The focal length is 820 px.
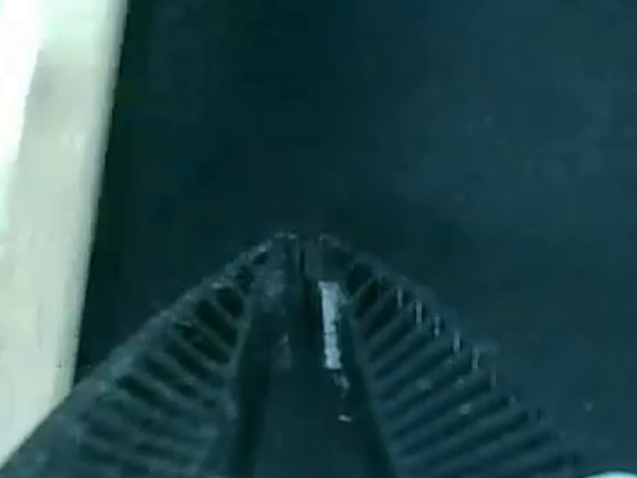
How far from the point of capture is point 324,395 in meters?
0.138

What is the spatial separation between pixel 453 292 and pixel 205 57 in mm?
56

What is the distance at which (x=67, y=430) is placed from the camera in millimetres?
95

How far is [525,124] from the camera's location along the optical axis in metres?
0.135

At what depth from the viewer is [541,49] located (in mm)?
133

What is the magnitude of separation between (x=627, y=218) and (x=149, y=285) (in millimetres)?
80

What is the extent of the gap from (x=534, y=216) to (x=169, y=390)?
2.70 inches

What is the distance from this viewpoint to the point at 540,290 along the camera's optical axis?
138mm

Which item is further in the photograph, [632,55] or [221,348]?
[632,55]

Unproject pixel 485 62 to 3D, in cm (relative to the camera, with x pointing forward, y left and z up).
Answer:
(13.3, -2.8, 2.9)

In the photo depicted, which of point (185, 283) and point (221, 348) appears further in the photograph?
point (185, 283)

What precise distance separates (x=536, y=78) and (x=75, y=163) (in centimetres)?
7.7

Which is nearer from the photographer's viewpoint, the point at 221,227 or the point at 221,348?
the point at 221,348

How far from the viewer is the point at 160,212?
5.30 inches

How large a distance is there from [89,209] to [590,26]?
8.8 centimetres

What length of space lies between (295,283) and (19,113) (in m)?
0.053

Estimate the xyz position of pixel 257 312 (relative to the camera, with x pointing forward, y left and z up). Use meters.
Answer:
(0.113, 0.008, -0.010)

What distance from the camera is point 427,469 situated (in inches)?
3.50

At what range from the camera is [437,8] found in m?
0.132

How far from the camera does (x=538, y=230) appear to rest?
137 mm

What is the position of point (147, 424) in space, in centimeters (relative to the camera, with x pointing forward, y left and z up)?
(9.5, 1.9, -2.0)
